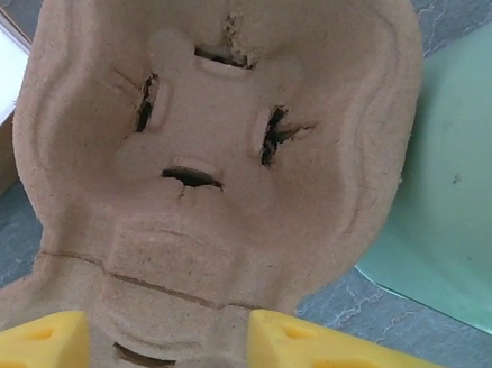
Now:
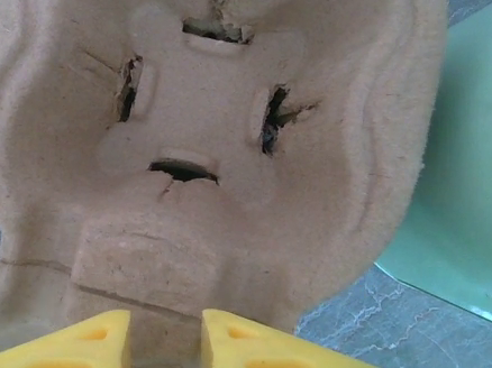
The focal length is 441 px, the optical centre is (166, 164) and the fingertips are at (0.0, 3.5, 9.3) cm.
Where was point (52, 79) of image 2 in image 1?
[89, 93]
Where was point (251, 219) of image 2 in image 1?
[252, 221]
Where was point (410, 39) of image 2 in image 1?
[393, 77]
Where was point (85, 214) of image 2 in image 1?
[116, 213]
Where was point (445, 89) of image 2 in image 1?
[417, 116]
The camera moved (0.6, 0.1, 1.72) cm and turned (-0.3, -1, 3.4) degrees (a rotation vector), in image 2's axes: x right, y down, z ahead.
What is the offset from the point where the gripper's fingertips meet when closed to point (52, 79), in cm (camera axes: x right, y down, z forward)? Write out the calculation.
Match in image 1: (89, 93)
Lens distortion: small
Without the rotation = (89, 93) rotated by (0.3, 1, -3.4) degrees = (93, 95)
Disparity in x = 93 - 52 = 41 px
Pixels from centre = 93 - 166 = -73 px
Depth = (focal length * move right - pixels from centre * move ahead) / disparity = (441 * 0.6 - (-73) * 1.72) / 41 = (264.6 - (-125.56)) / 41 = 390.16 / 41 = 9.5 cm
Right of the camera = (x - centre x) * depth / focal length = (52 - 166) * 9.5 / 441 = -2.5 cm
Down from the camera = (y - centre y) * depth / focal length = (79 - 164) * 9.5 / 441 = -1.8 cm
Offset = (right, down, depth) - fingertips = (-2.5, -1.8, 9.5) - (0.0, 3.5, 9.3) = (-2.5, -5.3, 0.2) cm
Between the fingers? no
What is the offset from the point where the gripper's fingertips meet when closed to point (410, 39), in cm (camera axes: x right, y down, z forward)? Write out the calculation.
Match in image 1: (393, 77)
Lens distortion: small
Without the rotation = (393, 77) rotated by (0.3, 1, -3.4) degrees = (397, 60)
Disparity in y = 60 - 39 = 21 px
Pixels from centre = 60 - 164 = -104 px
Depth = (focal length * move down - pixels from centre * move ahead) / disparity = (441 * 0.1 - (-104) * 1.72) / 21 = (44.1 - (-178.88)) / 21 = 222.98 / 21 = 10.6 cm
Right of the camera = (x - centre x) * depth / focal length = (410 - 166) * 10.6 / 441 = 5.9 cm
Down from the camera = (y - centre y) * depth / focal length = (39 - 164) * 10.6 / 441 = -3.0 cm
Offset = (right, down, depth) - fingertips = (5.9, -3.0, 10.6) - (0.0, 3.5, 9.3) = (5.9, -6.5, 1.3) cm
Between the fingers? no
